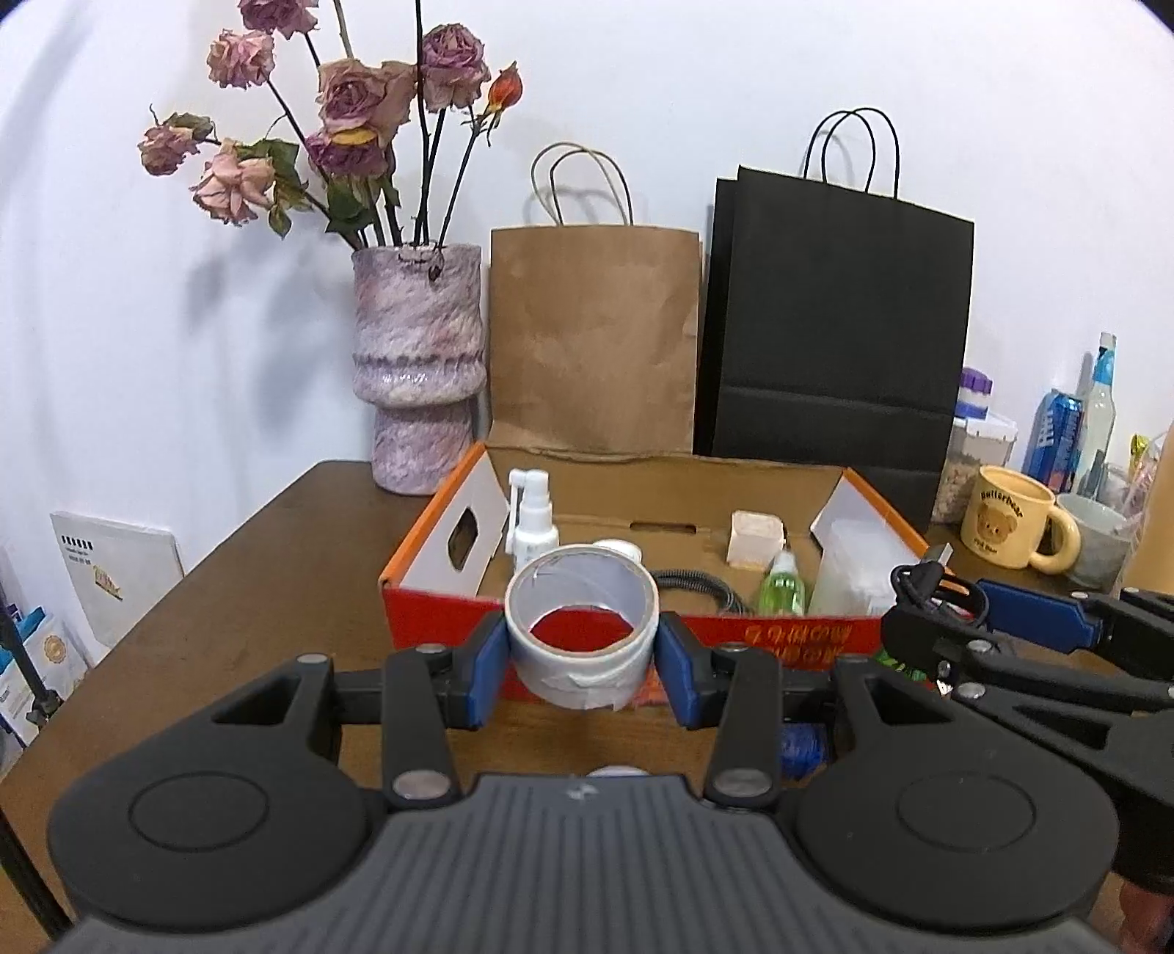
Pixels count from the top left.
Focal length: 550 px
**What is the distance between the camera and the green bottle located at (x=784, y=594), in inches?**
About 13.5 in

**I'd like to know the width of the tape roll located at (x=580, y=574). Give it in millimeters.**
About 39 mm

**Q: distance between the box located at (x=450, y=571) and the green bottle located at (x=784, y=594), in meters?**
About 0.219 m

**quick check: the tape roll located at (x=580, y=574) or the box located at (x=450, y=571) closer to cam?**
The tape roll

